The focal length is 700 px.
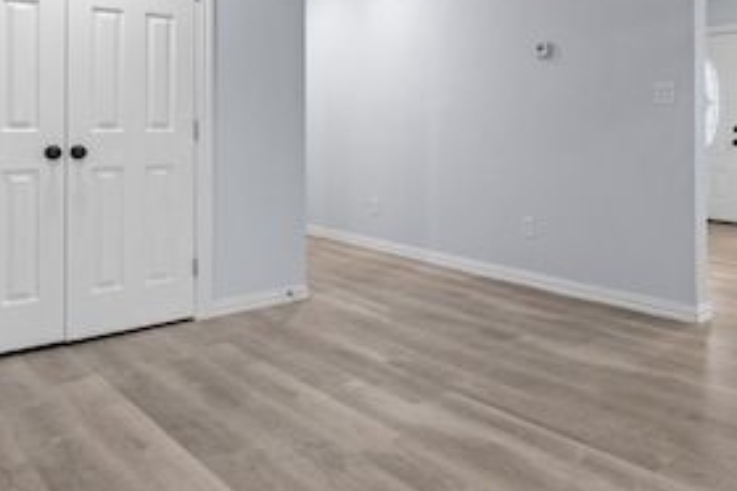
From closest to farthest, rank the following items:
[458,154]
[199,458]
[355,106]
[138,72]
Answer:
[199,458] < [138,72] < [458,154] < [355,106]

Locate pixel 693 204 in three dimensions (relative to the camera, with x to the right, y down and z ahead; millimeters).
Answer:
(1897, -238, 3799)

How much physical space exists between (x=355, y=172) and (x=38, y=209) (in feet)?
10.2

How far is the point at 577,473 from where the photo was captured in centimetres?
231

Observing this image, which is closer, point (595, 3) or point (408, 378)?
point (408, 378)

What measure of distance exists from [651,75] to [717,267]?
2.08 metres

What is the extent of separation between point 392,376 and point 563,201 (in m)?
1.97

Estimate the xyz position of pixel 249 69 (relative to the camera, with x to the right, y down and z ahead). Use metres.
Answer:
(-0.69, -1.09, 4.31)

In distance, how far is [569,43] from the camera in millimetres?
4405

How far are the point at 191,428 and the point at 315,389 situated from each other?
54 cm

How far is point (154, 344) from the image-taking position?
3.93m

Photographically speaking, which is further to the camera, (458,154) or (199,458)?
(458,154)

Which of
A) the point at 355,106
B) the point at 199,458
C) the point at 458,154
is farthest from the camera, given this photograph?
the point at 355,106

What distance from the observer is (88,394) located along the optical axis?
328 cm

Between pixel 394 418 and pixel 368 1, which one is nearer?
pixel 394 418

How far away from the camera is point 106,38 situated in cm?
386

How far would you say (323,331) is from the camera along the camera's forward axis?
13.2 feet

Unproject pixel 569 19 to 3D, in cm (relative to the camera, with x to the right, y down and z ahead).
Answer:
(136, -153, 438)

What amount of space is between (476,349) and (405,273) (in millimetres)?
1807

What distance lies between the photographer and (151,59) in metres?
3.99

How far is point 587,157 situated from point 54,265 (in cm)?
312

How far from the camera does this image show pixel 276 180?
14.8 ft

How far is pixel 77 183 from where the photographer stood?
12.8 feet
